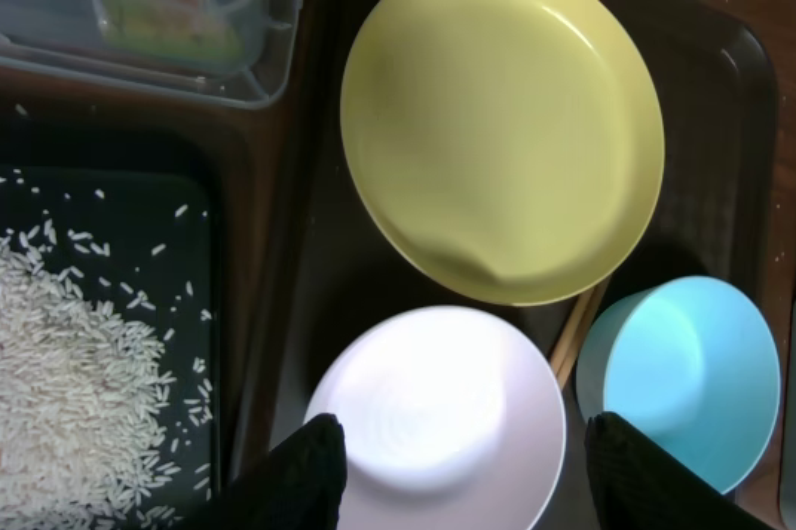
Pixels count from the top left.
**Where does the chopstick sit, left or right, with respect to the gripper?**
right

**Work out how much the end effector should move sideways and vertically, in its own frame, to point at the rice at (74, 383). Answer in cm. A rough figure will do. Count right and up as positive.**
[-16, -6]

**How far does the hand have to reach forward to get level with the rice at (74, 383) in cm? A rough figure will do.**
9

